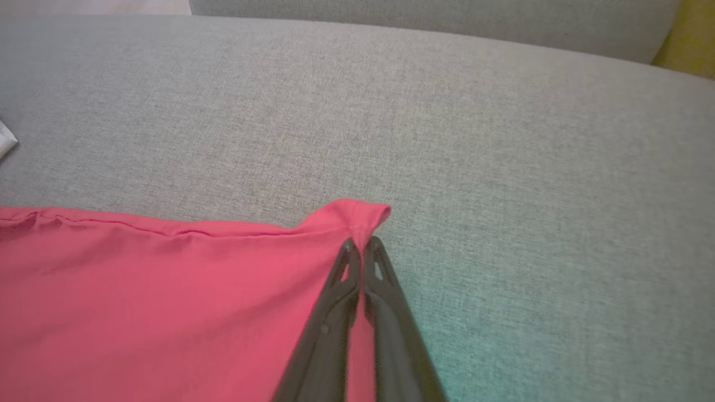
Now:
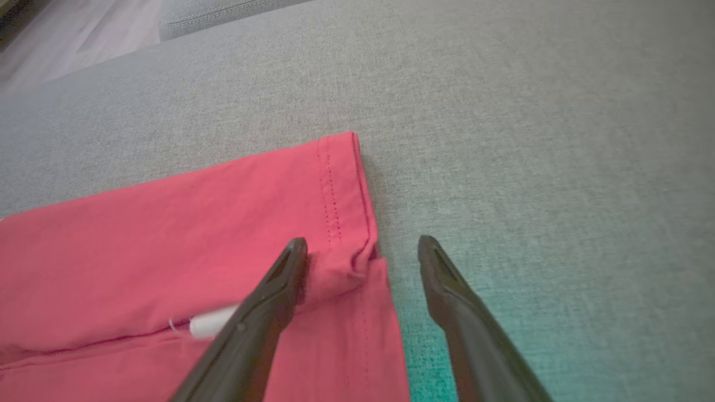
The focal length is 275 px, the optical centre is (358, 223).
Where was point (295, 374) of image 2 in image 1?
out of view
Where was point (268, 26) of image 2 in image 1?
[314, 104]
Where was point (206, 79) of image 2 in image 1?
[203, 206]
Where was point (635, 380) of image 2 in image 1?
out of view
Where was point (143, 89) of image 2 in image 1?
[120, 170]
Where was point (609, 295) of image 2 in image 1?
out of view
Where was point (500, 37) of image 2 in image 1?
[628, 320]
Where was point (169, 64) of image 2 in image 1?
[162, 127]
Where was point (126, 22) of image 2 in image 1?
out of view
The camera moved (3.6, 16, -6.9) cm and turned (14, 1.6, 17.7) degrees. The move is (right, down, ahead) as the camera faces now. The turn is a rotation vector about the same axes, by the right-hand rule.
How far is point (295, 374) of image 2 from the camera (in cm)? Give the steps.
Same point in image 1: out of view, so can't triangulate
Estimated depth ~ 10.5 cm
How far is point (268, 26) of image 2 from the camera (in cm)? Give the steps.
Same point in image 1: (314, 104)
Lens distortion: small
With the camera's turn undone = (314, 104) rotated by (-14, -1.6, -17.7) degrees = (287, 195)
Disparity in y = 195 - 26 = 169 px
Pixels from centre = 195 - 223 = -28 px
Depth = (focal length * move down - pixels from centre * move ahead) / disparity = (275 * 16 - (-28) * (-6.9)) / 169 = (4400 - 193.2) / 169 = 4206.8 / 169 = 24.9 cm
